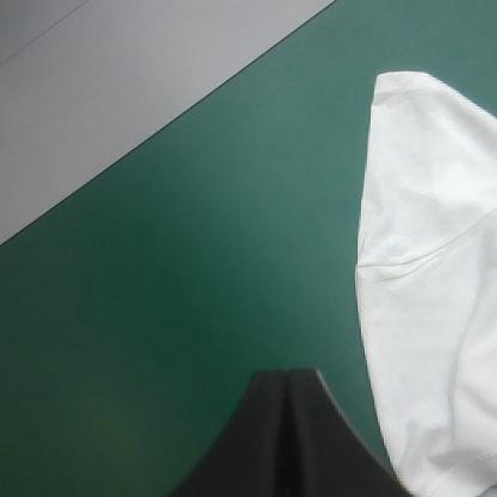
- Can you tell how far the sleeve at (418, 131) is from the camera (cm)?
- 49.7 cm
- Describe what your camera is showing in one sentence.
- A white piece of cloth that looks like part of a garment lies on a green surface, with a grey area at the upper left and a dark gripper at the bottom edge.
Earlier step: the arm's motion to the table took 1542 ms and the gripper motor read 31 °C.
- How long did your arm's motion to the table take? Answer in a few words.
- 1542 ms
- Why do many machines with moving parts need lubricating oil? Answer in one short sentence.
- Oil reduces friction and wear between the moving parts.
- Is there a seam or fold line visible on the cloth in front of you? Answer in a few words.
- Yes, there is.
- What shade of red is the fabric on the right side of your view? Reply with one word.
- White
